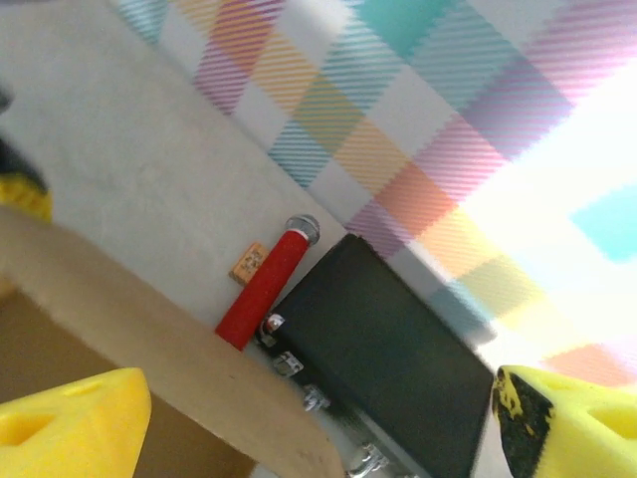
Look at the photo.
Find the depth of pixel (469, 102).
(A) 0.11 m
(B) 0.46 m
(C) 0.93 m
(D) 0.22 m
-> (B)
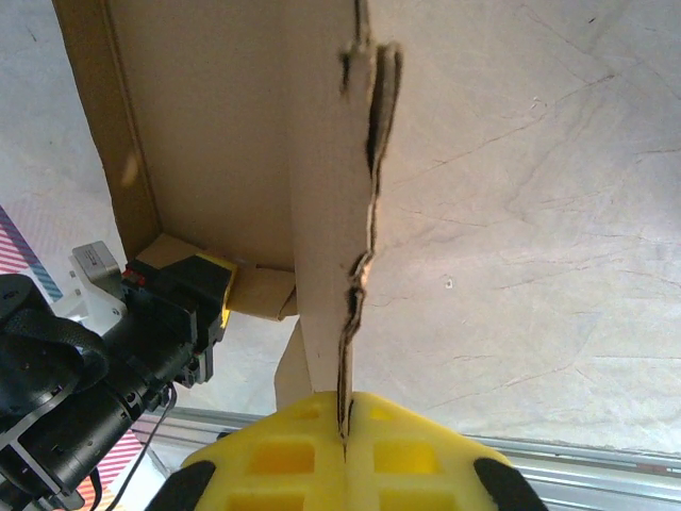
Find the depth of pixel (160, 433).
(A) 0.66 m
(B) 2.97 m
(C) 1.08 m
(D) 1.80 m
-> (A)
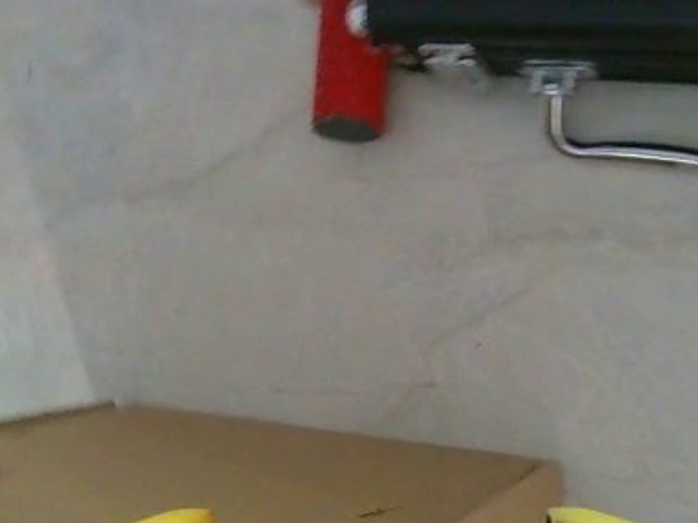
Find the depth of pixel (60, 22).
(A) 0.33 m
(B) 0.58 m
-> (B)
